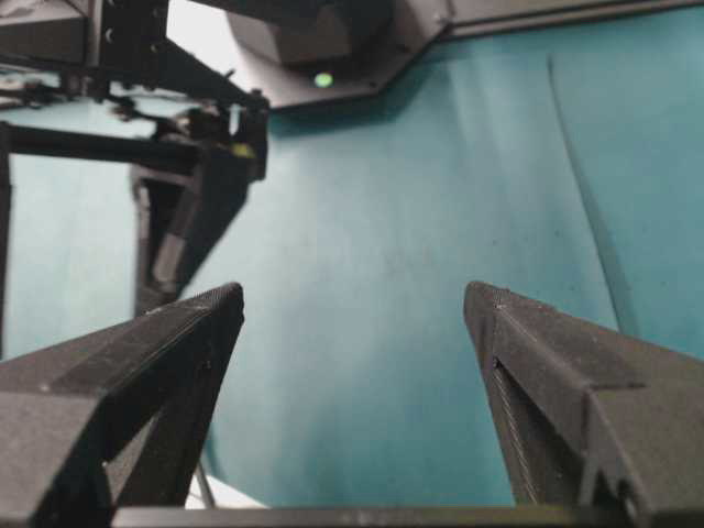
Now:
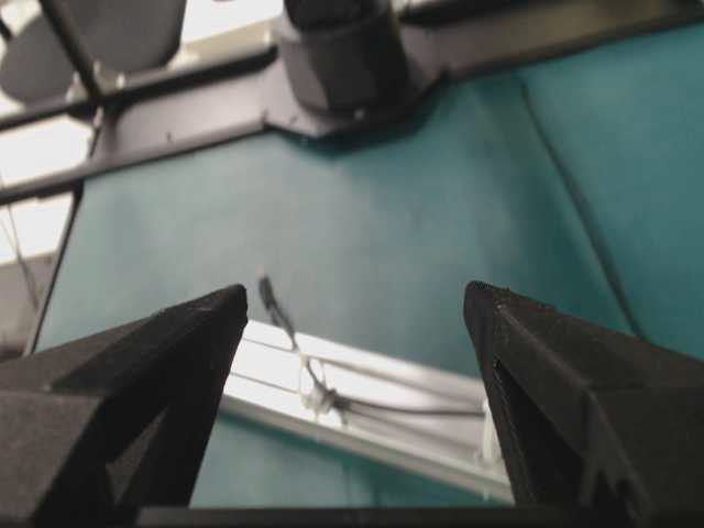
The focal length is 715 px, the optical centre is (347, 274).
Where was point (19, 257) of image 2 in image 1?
out of view
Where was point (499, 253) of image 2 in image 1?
hidden
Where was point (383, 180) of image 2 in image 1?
[347, 195]
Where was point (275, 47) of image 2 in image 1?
out of view
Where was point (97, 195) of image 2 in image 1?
out of view
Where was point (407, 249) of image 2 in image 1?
[372, 321]
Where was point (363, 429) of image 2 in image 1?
out of view
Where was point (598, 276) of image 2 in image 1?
hidden
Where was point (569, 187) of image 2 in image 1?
[597, 253]
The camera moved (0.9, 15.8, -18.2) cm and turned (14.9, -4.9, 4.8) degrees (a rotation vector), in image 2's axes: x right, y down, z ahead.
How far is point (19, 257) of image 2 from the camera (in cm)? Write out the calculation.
Same point in image 1: out of view, so can't triangulate
Depth ≈ 79.1 cm
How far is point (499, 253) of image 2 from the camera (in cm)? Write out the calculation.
Same point in image 1: hidden, so can't triangulate
Depth ≈ 56.6 cm
